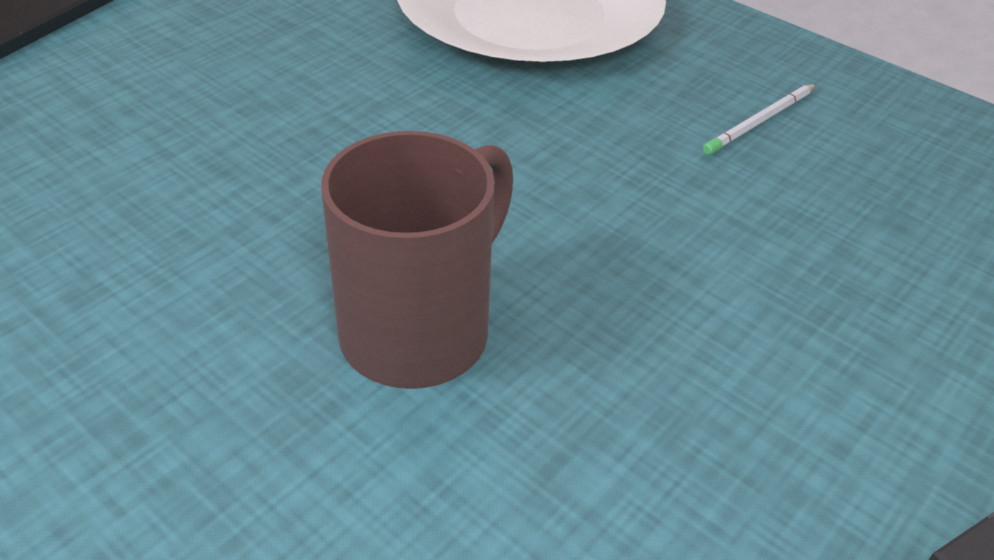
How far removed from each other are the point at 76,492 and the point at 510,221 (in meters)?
0.258

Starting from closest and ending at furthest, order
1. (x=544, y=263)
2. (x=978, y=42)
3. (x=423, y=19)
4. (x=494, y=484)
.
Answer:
(x=494, y=484) < (x=544, y=263) < (x=423, y=19) < (x=978, y=42)

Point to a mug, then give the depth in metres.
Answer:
[413,278], 0.401 metres

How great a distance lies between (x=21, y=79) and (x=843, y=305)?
1.705 feet

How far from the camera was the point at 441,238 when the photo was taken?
39.0 cm

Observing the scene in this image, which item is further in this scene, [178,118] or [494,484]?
[178,118]

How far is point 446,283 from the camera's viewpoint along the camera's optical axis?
1.340ft

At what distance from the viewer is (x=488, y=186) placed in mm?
411

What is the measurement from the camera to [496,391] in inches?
17.72

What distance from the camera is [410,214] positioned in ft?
1.535

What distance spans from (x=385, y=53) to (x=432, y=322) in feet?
0.986

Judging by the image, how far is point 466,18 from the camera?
69.2cm

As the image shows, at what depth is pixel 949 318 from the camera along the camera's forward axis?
1.626 feet

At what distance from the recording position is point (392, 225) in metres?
0.470

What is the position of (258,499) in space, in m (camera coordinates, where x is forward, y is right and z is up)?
(0.403, -0.100, -0.091)

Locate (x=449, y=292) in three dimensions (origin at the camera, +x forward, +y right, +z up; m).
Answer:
(0.413, -0.020, -0.005)

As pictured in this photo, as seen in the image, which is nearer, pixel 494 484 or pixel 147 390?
pixel 494 484

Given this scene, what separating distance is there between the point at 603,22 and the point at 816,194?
21.7 centimetres
